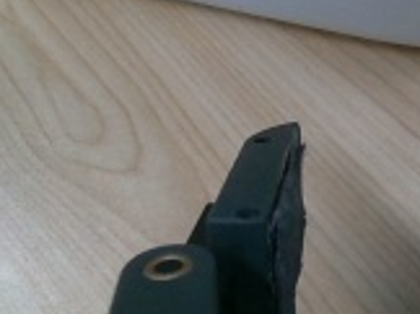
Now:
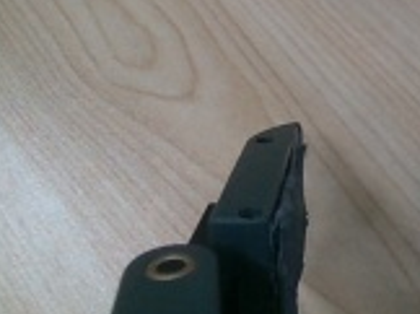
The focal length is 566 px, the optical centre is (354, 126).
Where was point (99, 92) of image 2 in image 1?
[52, 166]
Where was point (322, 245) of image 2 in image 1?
hidden
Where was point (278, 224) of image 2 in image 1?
on the gripper
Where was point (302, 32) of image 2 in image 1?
[235, 110]
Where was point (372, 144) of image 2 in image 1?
hidden
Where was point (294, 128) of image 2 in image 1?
on the gripper
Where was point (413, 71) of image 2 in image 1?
[332, 144]
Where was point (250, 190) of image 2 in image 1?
on the gripper
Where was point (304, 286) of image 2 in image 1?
out of view
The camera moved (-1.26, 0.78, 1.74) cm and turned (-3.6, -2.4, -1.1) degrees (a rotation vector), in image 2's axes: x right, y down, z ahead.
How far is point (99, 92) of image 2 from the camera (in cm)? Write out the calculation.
In image 1: (52, 166)
Lens distortion: small
Corrected for the turn = (52, 166) rotated by (3.6, 2.4, 1.1) degrees = (82, 124)
Shift in y = 124 − 92 = 32 px
Pixels from centre = 124 − 126 = -2 px
Depth = (focal length × move down − pixels from centre × move ahead) / shift = (566 × 0.78 − (-2) × 1.74) / 32 = (441.48 − (-3.48)) / 32 = 444.96 / 32 = 13.9 cm
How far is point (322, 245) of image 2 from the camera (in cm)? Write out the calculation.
In image 1: hidden, so can't triangulate
Estimated depth ≈ 11.4 cm
